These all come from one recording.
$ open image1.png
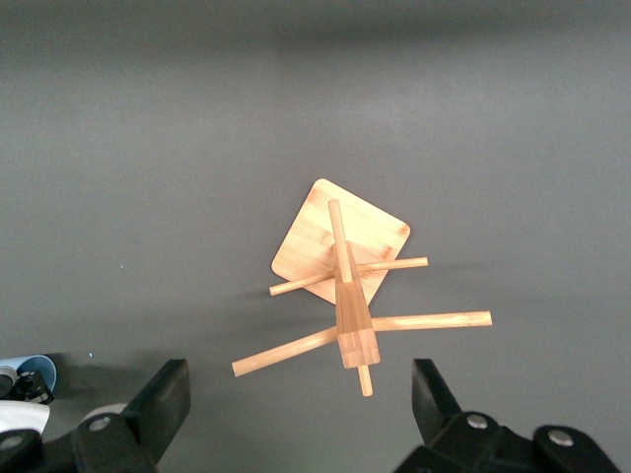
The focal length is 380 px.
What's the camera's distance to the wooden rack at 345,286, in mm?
Around 354 mm
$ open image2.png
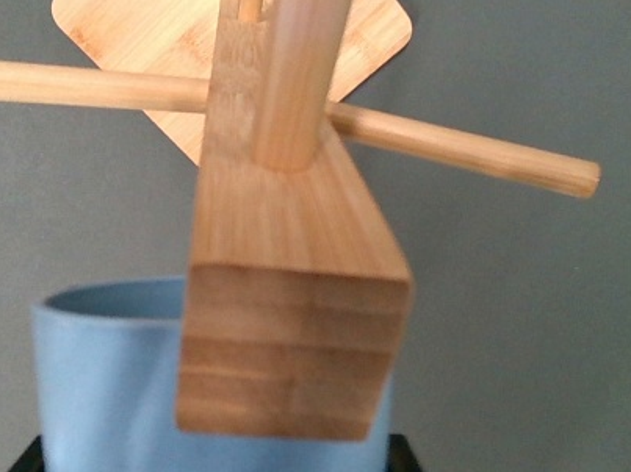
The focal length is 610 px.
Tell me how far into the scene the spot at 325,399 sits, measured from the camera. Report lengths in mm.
Around 78 mm
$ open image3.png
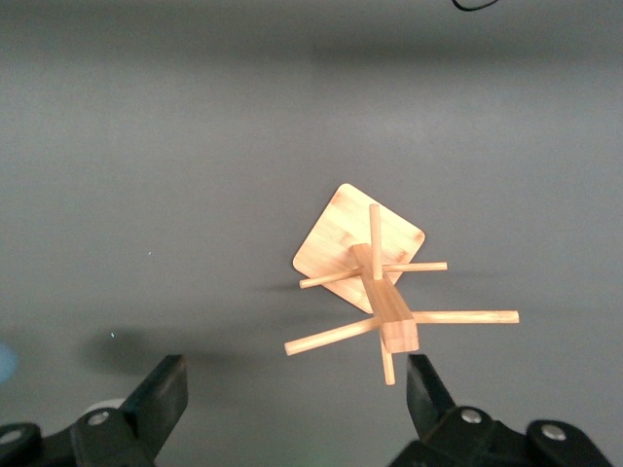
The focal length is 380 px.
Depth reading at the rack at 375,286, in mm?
Around 377 mm
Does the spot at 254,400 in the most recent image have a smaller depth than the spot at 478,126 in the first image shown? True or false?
False
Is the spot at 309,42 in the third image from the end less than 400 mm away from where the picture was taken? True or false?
False
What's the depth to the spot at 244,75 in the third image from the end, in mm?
Around 555 mm
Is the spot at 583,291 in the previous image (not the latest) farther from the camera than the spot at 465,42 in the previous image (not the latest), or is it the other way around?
The spot at 583,291 in the previous image (not the latest)
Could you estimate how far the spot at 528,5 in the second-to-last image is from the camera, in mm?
Around 392 mm
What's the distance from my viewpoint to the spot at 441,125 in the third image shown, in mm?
Around 591 mm
